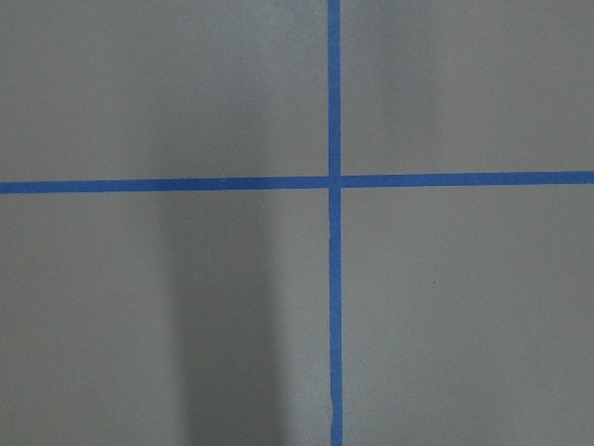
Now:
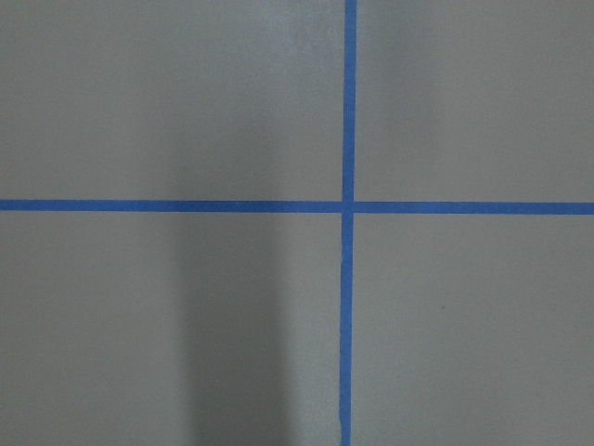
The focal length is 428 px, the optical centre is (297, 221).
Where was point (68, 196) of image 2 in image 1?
[49, 178]
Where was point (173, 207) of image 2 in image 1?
[156, 186]
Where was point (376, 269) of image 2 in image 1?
[365, 245]
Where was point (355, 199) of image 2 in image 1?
[342, 173]
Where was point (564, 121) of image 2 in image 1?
[557, 87]
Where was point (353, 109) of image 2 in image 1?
[338, 80]
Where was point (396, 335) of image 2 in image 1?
[387, 312]
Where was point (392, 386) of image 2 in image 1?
[383, 362]
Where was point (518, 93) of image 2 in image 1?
[509, 59]
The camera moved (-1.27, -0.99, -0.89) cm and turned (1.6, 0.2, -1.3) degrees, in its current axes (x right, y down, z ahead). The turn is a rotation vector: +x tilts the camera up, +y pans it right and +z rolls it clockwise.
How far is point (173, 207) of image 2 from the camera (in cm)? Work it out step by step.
Match in image 1: (156, 186)
Lens distortion: small
Without the rotation = (156, 186) rotated by (-1.6, -0.2, 1.3) degrees = (155, 195)
Shift in x = 155 - 173 = -18 px
Pixels from centre = 155 - 297 = -142 px
Depth = (focal length · move right - pixels from centre · move ahead) / shift = (428 · (-1.27) - (-142) · (-0.89)) / (-18) = (-543.56 - 126.38) / (-18) = -669.94 / (-18) = 37.2 cm
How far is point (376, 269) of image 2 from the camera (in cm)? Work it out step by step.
Match in image 1: (365, 245)
Lens distortion: small
Without the rotation = (365, 245) rotated by (-1.6, -0.2, 1.3) degrees = (363, 259)
Shift in x = 363 - 376 = -13 px
Pixels from centre = 363 - 297 = 66 px
Depth = (focal length · move right - pixels from centre · move ahead) / shift = (428 · (-1.27) - 66 · (-0.89)) / (-13) = (-543.56 - (-58.74)) / (-13) = -484.82 / (-13) = 37.3 cm
